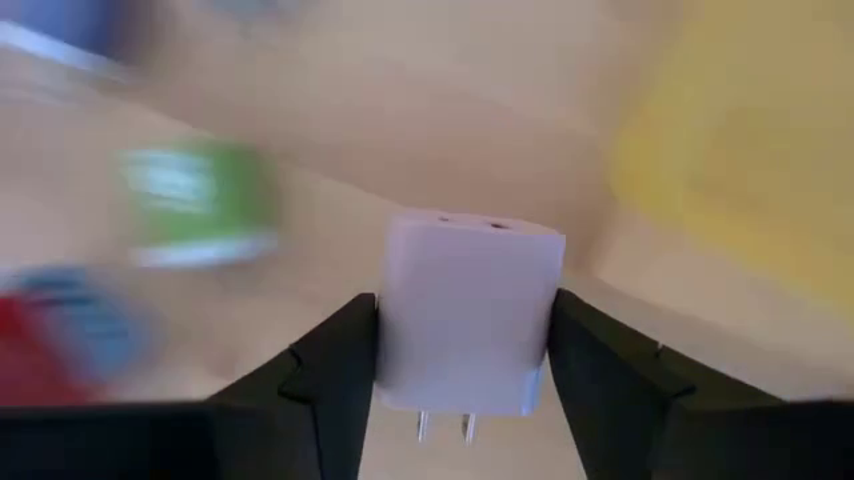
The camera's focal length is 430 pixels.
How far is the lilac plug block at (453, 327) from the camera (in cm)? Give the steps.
Actual size ≈ 3.6 cm
Endpoints: (381, 317), (545, 341)
Apparent size = sqrt((545 - 381)^2 + (341 - 317)^2) = 166 px
Distance from the camera = focal length * actual size / apparent size = 430 * 3.6 / 166 = 9.3 cm
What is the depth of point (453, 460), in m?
0.18
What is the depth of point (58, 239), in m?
0.17
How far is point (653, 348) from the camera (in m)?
0.07
